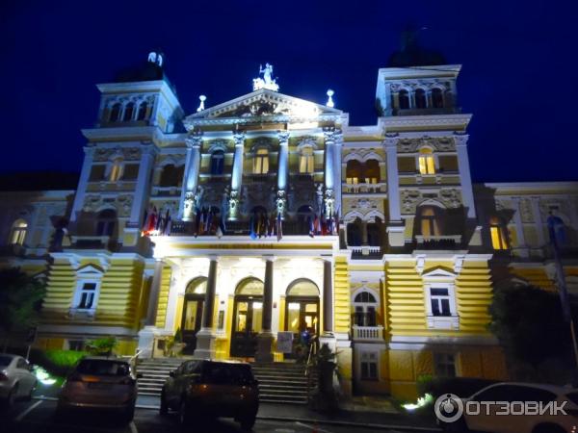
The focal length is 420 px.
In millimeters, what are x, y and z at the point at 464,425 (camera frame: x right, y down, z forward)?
(4678, 5575, 11266)

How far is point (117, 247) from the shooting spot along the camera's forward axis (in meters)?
26.5

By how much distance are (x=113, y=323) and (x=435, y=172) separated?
21.3 m

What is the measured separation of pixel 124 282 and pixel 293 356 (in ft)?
36.2

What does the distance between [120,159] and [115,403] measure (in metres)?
21.6

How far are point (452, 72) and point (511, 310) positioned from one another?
53.8 feet

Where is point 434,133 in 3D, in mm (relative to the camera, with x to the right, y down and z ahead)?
(9259, -5286, 26859)

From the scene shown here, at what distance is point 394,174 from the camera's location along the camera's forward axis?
2606cm

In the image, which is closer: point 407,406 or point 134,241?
point 407,406

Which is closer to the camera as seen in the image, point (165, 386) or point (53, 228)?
point (165, 386)

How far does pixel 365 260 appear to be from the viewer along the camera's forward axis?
24.6 m

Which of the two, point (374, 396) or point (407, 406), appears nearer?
point (407, 406)

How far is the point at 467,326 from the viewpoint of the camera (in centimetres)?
2225

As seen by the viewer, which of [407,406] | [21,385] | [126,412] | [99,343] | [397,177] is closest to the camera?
[126,412]

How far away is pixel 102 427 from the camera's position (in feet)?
32.7

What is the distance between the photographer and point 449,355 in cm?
2222

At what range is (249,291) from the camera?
25922 millimetres

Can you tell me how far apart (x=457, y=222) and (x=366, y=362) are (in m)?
9.58

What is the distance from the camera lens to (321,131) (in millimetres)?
27453

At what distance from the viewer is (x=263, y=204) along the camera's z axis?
26891 mm

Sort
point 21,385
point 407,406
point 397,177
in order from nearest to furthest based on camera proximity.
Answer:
point 21,385 < point 407,406 < point 397,177

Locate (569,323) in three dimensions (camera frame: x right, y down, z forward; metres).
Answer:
(11.41, 4.36, 17.20)

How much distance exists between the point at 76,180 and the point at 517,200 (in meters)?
31.4
